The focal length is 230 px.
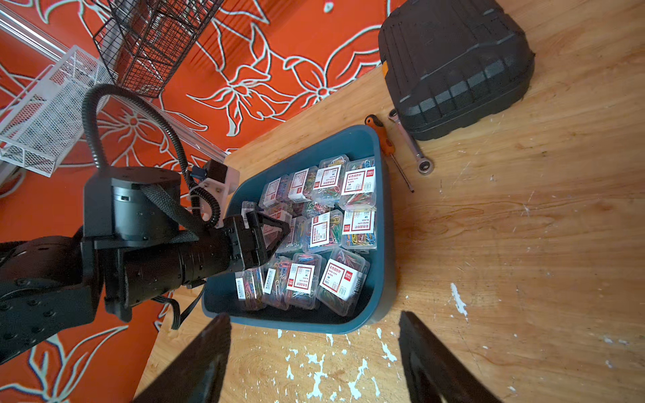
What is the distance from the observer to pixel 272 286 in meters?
0.360

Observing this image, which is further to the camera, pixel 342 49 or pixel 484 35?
pixel 342 49

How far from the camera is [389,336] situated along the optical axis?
9.81 inches

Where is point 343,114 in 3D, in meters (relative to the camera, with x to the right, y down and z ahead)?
(0.059, -0.164, 0.481)

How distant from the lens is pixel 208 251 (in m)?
0.257

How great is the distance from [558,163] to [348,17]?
40.6 centimetres

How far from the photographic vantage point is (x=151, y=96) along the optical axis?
23.62 inches

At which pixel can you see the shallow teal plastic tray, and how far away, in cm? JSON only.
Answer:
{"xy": [387, 244], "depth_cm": 22.9}

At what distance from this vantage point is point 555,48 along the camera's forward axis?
0.857 ft

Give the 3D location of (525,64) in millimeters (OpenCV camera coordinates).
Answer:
(212, -124, 227)

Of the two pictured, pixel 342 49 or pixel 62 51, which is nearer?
pixel 342 49

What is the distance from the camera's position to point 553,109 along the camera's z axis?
23.7 cm

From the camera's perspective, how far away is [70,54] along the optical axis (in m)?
0.544

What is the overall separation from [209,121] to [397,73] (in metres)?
0.646

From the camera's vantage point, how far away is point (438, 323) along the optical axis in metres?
0.225

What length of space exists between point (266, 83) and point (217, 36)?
0.140 m

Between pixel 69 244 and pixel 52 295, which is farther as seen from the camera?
pixel 69 244

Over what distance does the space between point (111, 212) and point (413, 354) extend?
0.238 metres
